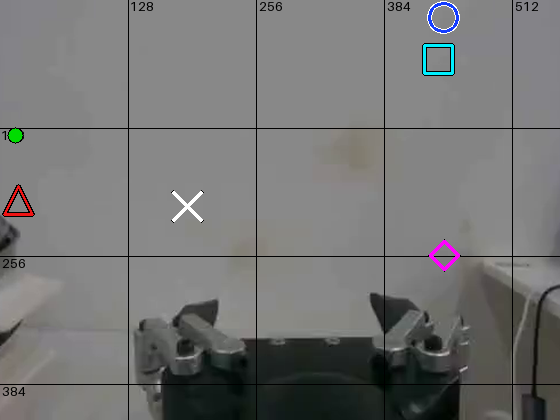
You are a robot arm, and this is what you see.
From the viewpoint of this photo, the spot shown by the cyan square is 574 mm away.
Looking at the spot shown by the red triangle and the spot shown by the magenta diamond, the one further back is the spot shown by the magenta diamond.
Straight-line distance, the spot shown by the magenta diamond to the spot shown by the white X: 431 mm.
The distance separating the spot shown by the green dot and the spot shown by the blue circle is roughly 656 mm.
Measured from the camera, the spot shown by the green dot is 527 mm away.
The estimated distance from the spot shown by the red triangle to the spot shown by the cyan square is 669 mm.
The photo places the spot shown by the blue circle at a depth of 565 mm.
